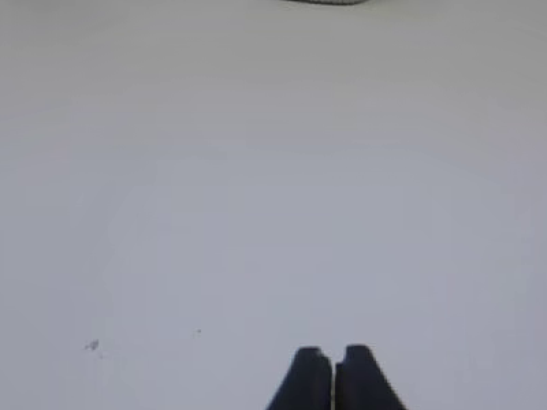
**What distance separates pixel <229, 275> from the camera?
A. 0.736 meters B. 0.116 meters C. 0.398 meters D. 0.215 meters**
C.

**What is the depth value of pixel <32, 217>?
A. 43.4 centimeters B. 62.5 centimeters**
A.

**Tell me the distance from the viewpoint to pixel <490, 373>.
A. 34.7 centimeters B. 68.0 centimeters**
A.

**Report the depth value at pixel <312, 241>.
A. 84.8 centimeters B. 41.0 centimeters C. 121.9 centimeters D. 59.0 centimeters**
B.

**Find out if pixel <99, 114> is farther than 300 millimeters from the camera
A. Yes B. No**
A.

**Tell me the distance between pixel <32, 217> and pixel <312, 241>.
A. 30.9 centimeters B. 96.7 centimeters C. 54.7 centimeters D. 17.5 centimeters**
D.

